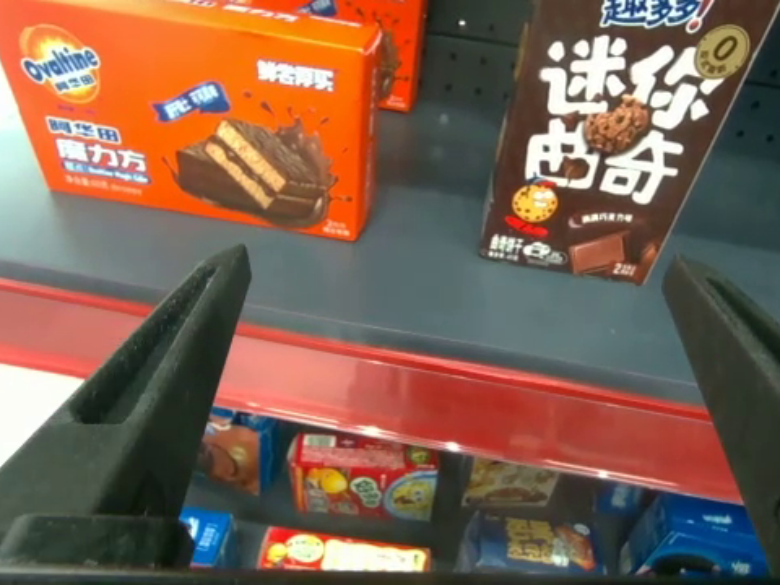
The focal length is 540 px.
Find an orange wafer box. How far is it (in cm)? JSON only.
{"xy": [195, 112], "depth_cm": 24.6}
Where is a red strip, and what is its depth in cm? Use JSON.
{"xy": [381, 382], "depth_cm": 22.8}
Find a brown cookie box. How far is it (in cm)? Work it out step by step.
Pixel: (628, 138)
Endpoints: (513, 101), (711, 146)
Size in the image = √((711 − 513)² + (146 − 101)²) = 203 px
True size ≈ 8.9 cm
Distance = focal length × true size / size in the image = 540 × 8.9 / 203 = 23.7 cm
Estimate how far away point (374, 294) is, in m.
0.251
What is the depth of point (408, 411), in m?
0.231
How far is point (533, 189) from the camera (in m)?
0.253
